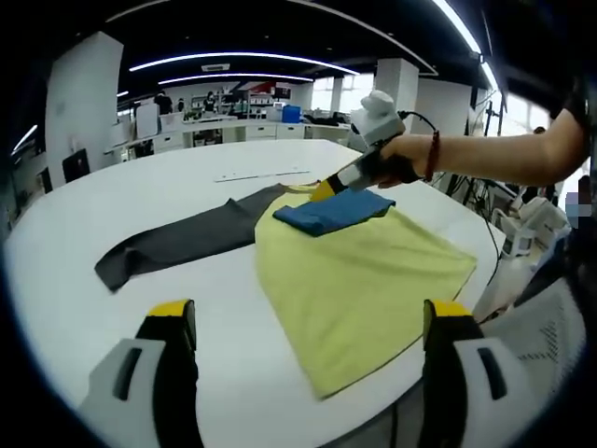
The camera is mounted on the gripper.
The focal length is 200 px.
Operator: Judging by depth only, is the round white table @ (140, 187) nearer to the viewer than the garment @ (359, 271)? (yes/no)
Robot: No
Operator: Which is farther from the spot the photo was taken from, the spot at (196, 260) or the spot at (396, 203)?
Robot: The spot at (396, 203)
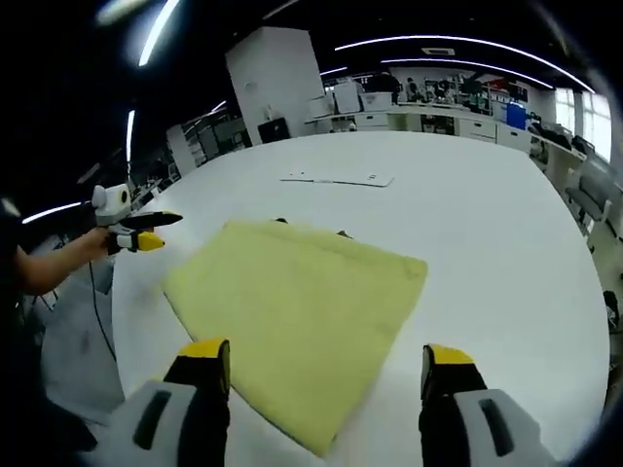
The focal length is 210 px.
Operator: Judging by depth only, is the spot at (311, 233) nearer to the viewer than the yellow garment @ (296, 306)? (yes/no)
Robot: No
Operator: Which is farther from the spot the photo was taken from, the spot at (257, 144) or the spot at (195, 147)?
Robot: The spot at (195, 147)
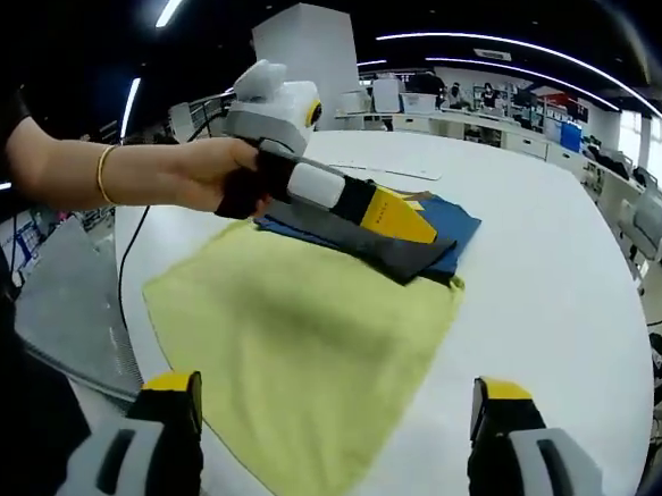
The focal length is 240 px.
Operator: Judging by depth only, is the spot at (415, 378) nearer to the viewer than the yellow cloth @ (309, 361)? (yes/no)
Robot: Yes
Operator: Which is farther from the spot the photo was taken from, the spot at (249, 316) or the spot at (278, 344)?
Robot: The spot at (249, 316)
